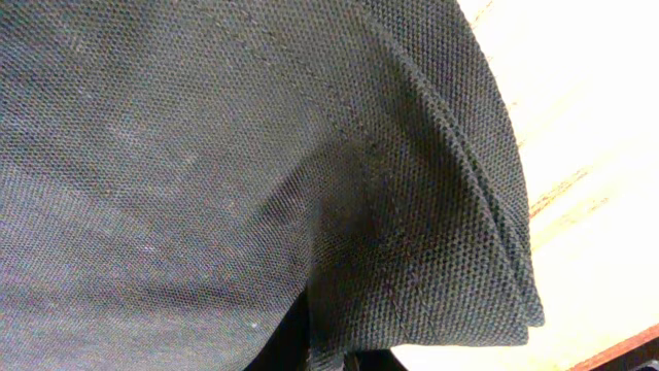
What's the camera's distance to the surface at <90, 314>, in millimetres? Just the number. 110
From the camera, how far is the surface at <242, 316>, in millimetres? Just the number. 110
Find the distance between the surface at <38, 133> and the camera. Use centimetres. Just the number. 7.4
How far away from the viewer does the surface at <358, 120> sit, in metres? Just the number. 0.072
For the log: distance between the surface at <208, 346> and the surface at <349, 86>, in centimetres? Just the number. 10.6
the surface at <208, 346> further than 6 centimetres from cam yes
